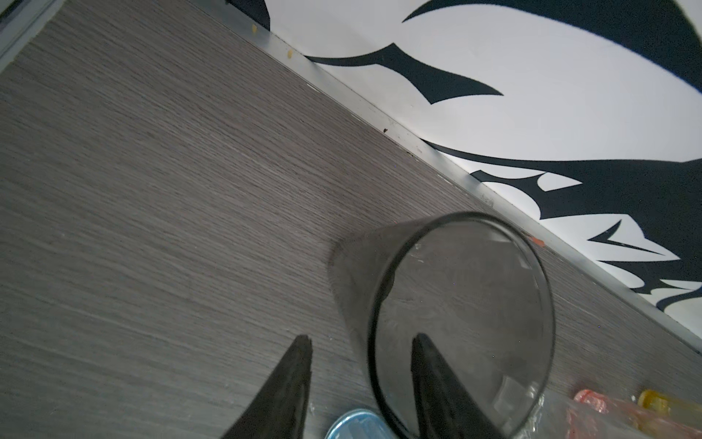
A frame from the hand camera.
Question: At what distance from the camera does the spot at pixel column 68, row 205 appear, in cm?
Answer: About 16.5 cm.

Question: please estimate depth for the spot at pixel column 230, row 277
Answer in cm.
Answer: About 19.2 cm.

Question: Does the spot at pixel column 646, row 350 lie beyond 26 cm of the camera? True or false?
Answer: True.

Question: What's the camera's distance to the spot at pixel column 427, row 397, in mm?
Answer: About 66 mm.

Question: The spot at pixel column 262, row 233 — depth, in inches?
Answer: About 8.0 in.

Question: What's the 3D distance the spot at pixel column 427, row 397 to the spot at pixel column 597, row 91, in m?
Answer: About 0.216 m.

